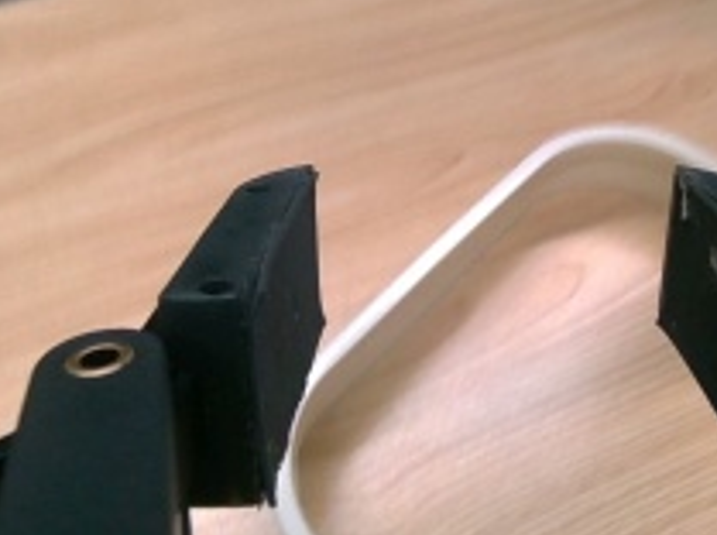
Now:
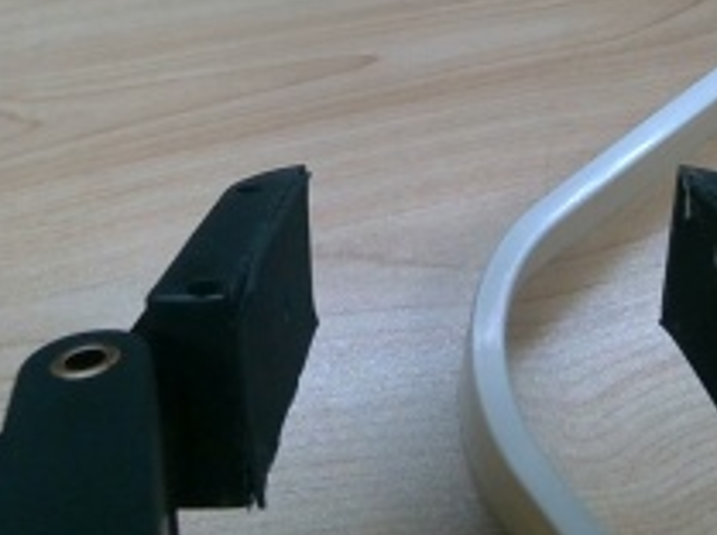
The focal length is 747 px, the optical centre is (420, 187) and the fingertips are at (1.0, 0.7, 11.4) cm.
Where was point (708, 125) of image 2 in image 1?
[455, 268]
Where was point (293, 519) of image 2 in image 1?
out of view
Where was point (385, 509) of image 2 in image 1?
out of view
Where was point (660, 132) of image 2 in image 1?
[429, 263]
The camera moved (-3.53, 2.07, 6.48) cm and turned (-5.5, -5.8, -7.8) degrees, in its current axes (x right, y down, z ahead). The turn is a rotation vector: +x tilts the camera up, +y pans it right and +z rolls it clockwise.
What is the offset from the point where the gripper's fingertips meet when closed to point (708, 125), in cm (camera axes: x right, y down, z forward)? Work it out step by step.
In image 1: (455, 268)
Lens distortion: small
Without the rotation = (455, 268) rotated by (5.5, 5.8, 7.8) degrees = (524, 206)
Disparity in x = 524 - 708 = -184 px
Pixels from centre = 524 - 420 = 104 px
Depth = (focal length * move right - pixels from centre * move ahead) / disparity = (747 * (-3.53) - 104 * 6.48) / (-184) = (-2636.91 - 673.92) / (-184) = -3310.83 / (-184) = 18.0 cm
Right of the camera = (x - centre x) * depth / focal length = (708 - 420) * 18.0 / 747 = 6.9 cm
Down from the camera = (y - centre y) * depth / focal length = (125 - 187) * 18.0 / 747 = -1.5 cm
Offset = (right, down, depth) - fingertips = (6.9, -1.5, 18.0) - (1.0, 0.7, 11.4) = (5.9, -2.2, 6.6) cm
Would the fingertips close on that exact spot? no
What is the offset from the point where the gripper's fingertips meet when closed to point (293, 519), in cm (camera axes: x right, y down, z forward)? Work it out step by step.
In image 1: out of view, so can't triangulate
Depth by eye ≈ 14.2 cm
Right of the camera = (x - centre x) * depth / focal length = (293 - 420) * 14.2 / 747 = -2.4 cm
Down from the camera = (y - centre y) * depth / focal length = (519 - 187) * 14.2 / 747 = 6.3 cm
Offset = (right, down, depth) - fingertips = (-2.4, 6.3, 14.2) - (1.0, 0.7, 11.4) = (-3.4, 5.6, 2.8) cm
Would the fingertips close on that exact spot? no
